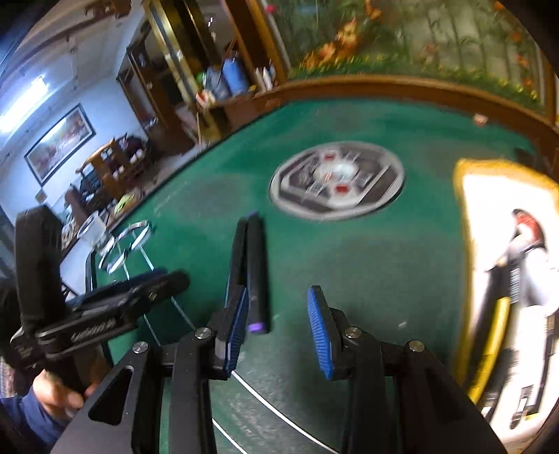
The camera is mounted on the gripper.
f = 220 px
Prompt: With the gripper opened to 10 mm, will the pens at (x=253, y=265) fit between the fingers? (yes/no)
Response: no

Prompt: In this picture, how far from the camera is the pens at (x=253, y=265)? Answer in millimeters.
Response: 203 mm

